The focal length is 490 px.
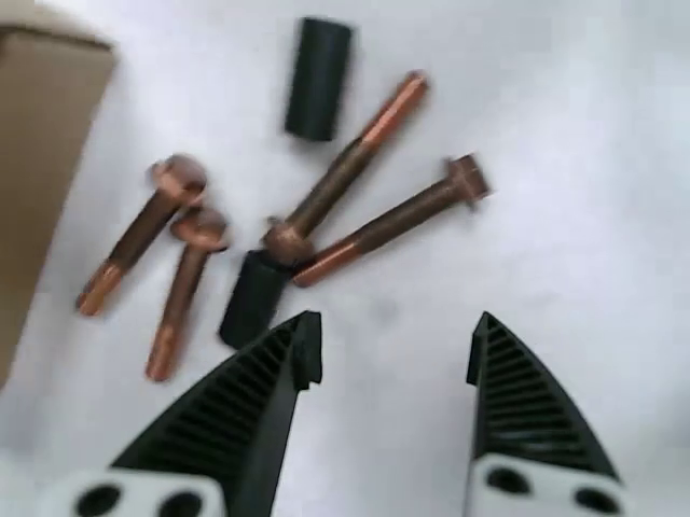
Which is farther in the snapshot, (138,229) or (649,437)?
(649,437)

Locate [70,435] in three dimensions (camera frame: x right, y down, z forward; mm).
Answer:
(-121, 78, 215)

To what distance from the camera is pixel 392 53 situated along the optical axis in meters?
0.160

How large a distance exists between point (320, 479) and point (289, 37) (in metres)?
0.178

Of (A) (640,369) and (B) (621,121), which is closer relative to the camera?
(B) (621,121)

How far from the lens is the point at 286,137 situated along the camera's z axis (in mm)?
170

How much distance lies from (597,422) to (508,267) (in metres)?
0.077

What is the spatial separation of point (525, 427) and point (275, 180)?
0.120 m

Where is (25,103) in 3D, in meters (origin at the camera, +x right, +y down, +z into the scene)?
(-0.088, -0.043, 0.134)

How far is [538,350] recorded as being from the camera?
0.618 ft

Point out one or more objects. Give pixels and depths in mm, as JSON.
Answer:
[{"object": "cardboard box", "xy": [43, 129], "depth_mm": 148}]

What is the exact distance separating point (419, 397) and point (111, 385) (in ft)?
0.423

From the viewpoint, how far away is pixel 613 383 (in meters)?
0.190

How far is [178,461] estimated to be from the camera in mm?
81

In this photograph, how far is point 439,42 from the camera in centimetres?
15.8

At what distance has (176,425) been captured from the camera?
8.9cm

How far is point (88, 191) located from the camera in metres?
0.181

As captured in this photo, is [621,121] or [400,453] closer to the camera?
[621,121]
